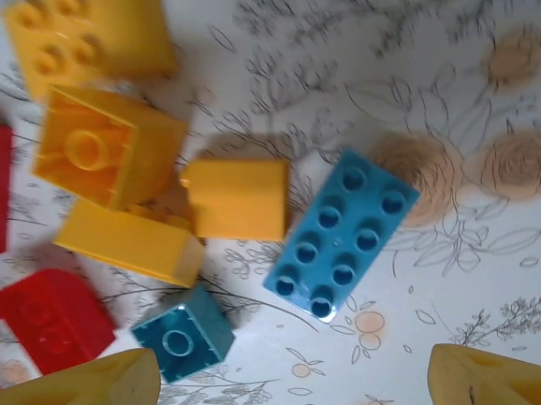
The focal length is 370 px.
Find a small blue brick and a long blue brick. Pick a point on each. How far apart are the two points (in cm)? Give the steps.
Small blue brick: pixel (182, 344), depth ≈ 16.0 cm
Long blue brick: pixel (343, 246), depth ≈ 13.6 cm
Offset in the image plane ≈ 8.0 cm
Depth offset = 16.0 − 13.6 = 2.4 cm
Straight-line distance = √(offset in the image plane² + depth offset²) = √(8.0² + 2.4²) = 8.4 cm
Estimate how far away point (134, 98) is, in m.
0.150
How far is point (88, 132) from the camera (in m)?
0.118
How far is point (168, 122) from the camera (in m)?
0.137
